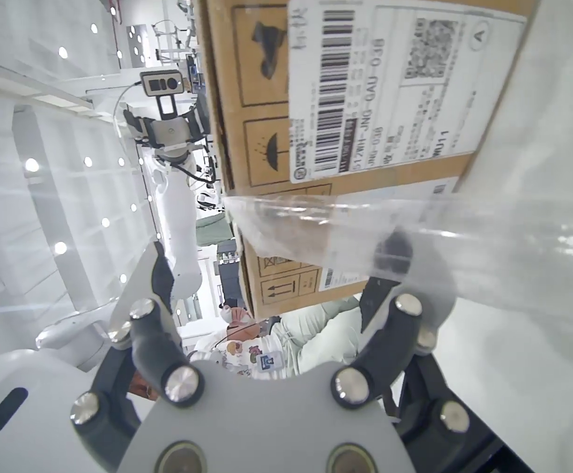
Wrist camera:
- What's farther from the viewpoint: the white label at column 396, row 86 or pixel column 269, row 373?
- pixel column 269, row 373
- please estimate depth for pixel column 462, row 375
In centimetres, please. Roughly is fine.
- 18 cm
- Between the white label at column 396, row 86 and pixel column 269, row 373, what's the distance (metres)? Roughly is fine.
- 1.04 m
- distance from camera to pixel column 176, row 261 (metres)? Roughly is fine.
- 0.54 m
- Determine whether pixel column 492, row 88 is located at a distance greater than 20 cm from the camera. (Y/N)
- N
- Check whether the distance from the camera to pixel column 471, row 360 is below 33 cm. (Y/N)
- Y
